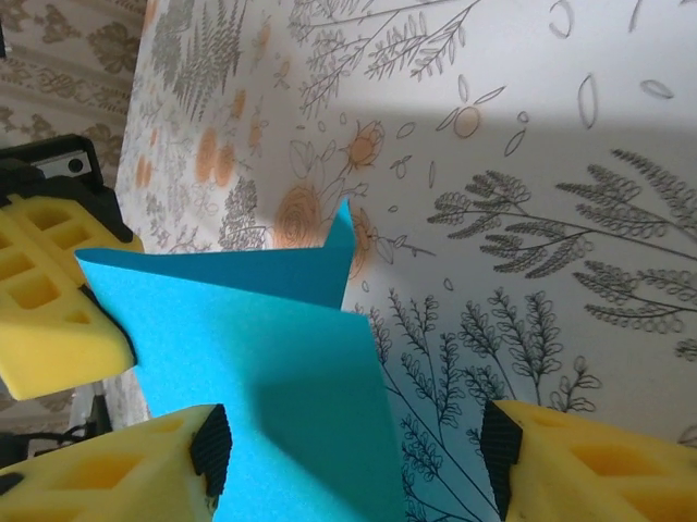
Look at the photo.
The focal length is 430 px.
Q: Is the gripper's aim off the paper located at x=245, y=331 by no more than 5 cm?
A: yes
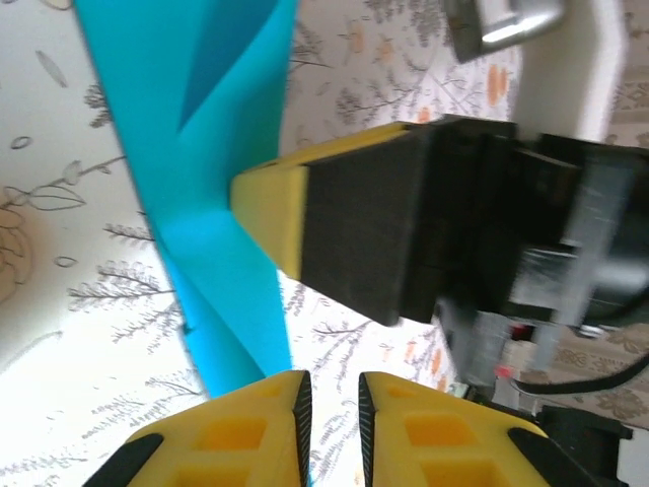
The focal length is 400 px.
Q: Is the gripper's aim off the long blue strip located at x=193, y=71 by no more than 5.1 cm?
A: no
